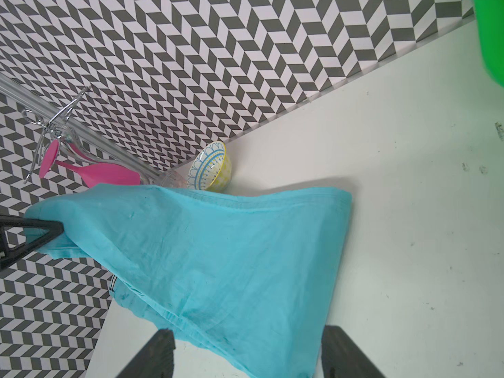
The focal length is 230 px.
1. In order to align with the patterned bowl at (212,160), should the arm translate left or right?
Left
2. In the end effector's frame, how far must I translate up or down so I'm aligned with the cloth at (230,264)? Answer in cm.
14.1 cm down
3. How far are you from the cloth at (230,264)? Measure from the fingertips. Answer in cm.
24.7 cm
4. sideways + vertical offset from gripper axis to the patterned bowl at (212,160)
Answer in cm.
3.9 cm to the left, then 6.1 cm down
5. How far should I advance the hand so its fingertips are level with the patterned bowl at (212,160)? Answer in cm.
42.8 cm
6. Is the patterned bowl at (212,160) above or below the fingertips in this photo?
Above
